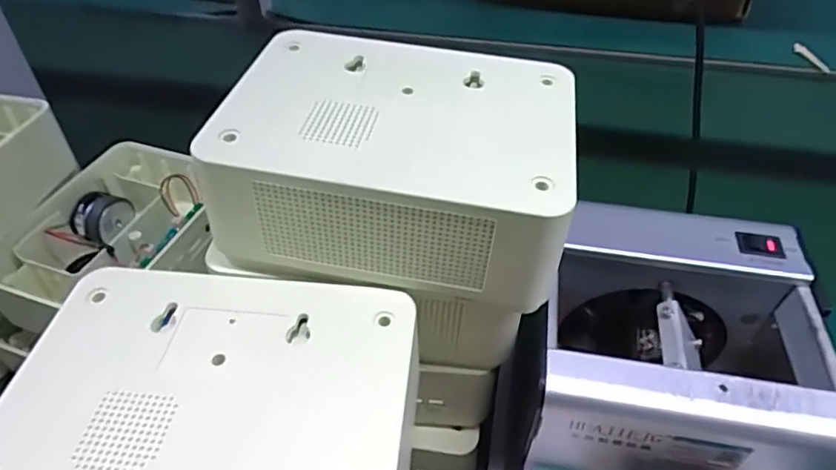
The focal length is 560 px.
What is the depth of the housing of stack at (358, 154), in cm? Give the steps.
Endpoints: (194, 137), (575, 205)
Real span ≈ 16.6 cm
Span in the image = √((575 − 194)² + (205 − 137)²) = 387 px
Depth = focal length × real span / span in the image = 560 × 16.6 / 387 = 24.0 cm
